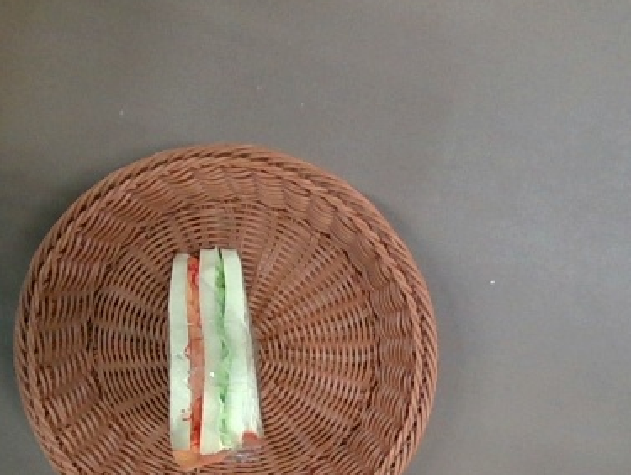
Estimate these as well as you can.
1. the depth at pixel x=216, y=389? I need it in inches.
15.6
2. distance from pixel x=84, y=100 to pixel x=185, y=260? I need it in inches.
5.7
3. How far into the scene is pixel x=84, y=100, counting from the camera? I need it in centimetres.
49.5
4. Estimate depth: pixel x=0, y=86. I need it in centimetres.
49.6
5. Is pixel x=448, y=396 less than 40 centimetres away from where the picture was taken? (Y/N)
N.
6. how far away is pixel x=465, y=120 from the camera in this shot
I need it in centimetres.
48.5
